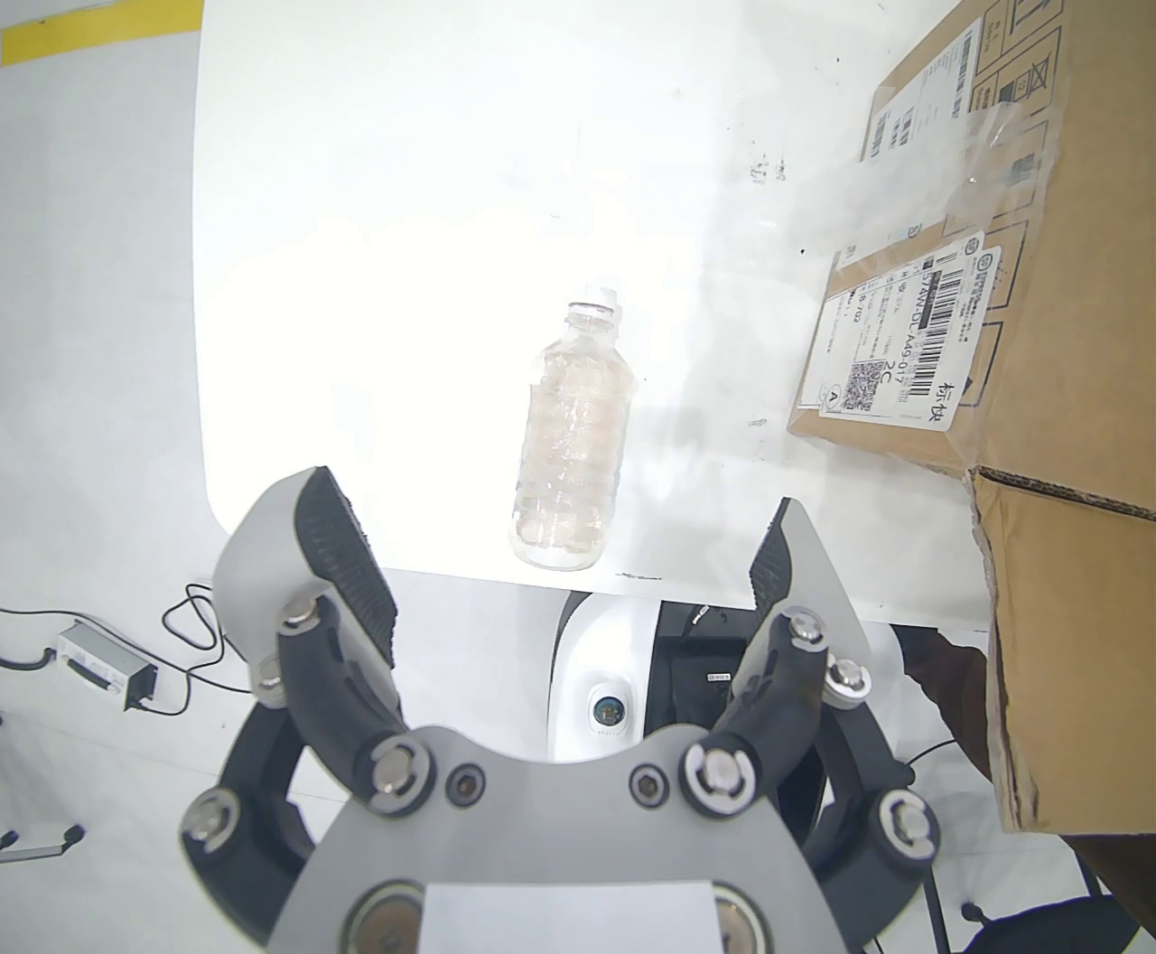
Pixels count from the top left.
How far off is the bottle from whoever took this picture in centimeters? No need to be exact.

26 centimeters

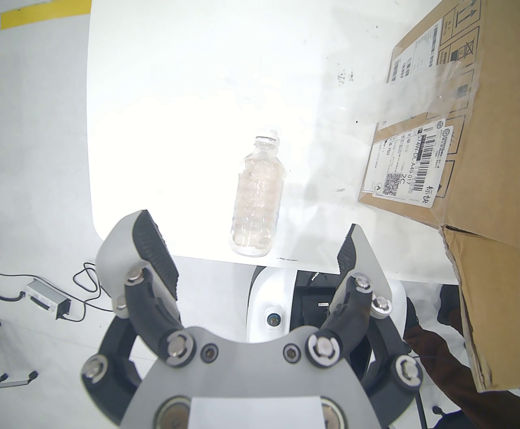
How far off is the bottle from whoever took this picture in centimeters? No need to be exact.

26 centimeters

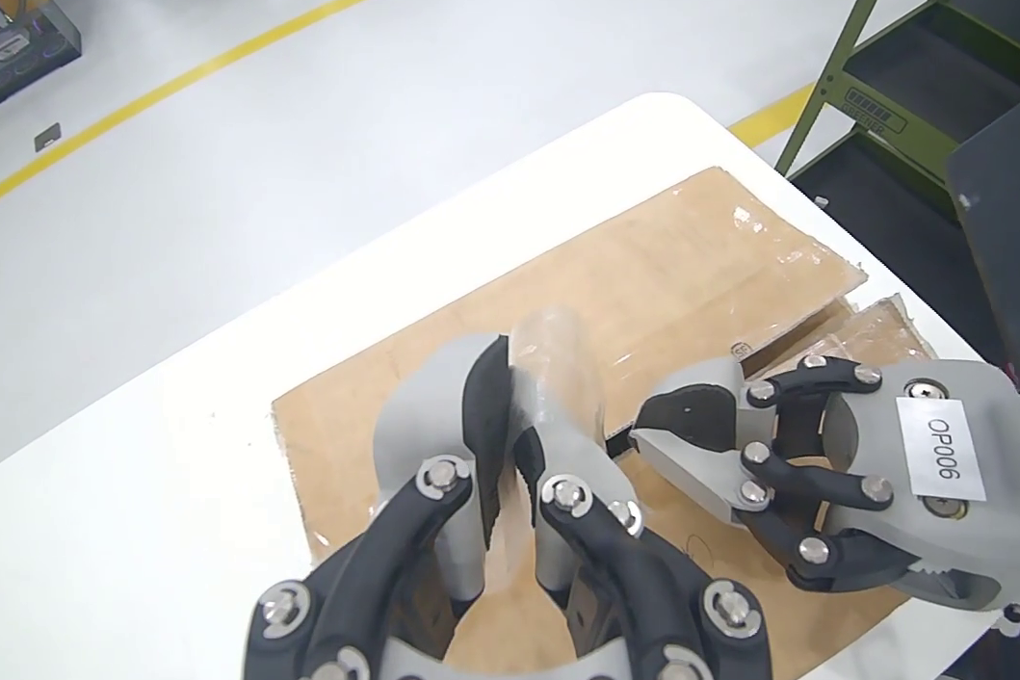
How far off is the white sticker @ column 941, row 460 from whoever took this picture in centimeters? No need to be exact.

13 centimeters

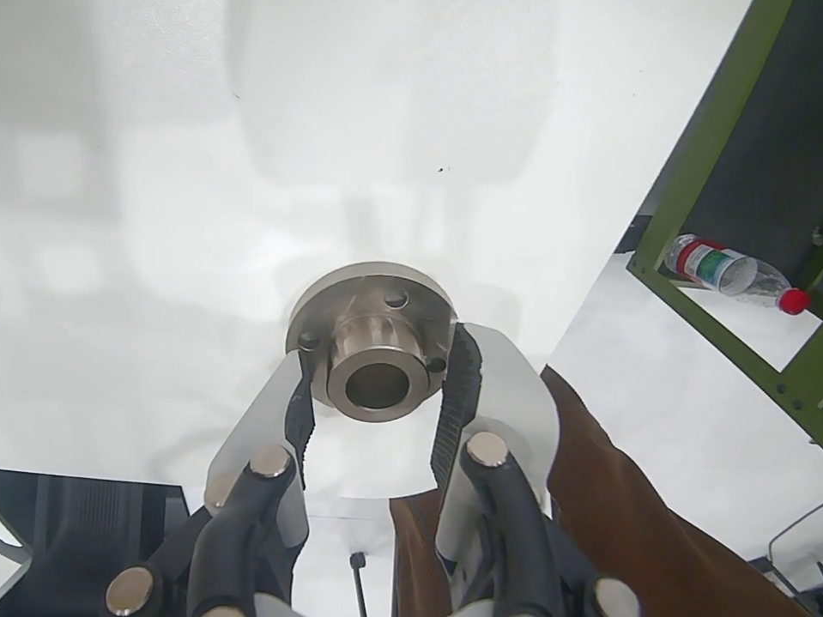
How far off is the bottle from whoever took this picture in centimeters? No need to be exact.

60 centimeters

